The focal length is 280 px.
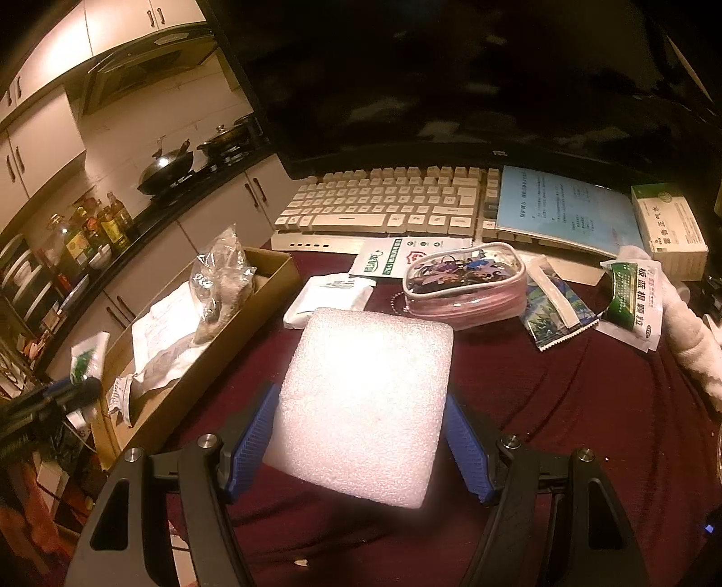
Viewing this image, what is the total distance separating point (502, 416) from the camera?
150 millimetres

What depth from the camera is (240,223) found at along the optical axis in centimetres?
109.5

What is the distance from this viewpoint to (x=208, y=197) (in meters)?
0.93

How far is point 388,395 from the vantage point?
10.5 centimetres

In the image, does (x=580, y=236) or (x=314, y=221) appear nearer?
(x=580, y=236)

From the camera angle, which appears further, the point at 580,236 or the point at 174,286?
the point at 174,286

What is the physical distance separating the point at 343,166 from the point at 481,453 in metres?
0.43

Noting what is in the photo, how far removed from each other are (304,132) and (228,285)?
0.939 feet

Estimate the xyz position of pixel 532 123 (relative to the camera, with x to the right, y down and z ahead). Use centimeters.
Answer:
(20.2, -21.7, 21.5)

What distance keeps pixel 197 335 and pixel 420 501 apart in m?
0.24

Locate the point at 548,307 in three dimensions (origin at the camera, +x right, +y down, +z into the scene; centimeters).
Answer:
(15.2, -0.3, 18.2)

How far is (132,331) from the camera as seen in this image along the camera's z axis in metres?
0.29

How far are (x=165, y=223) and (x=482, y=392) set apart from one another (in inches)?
42.44

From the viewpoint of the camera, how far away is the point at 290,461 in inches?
3.82

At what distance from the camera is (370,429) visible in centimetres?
9.9

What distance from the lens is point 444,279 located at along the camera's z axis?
0.20 m

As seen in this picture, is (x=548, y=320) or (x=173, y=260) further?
(x=173, y=260)

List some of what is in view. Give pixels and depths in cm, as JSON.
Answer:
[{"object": "red table", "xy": [564, 429], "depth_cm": 12.7}, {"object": "pink pouch", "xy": [465, 289], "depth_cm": 18.0}]
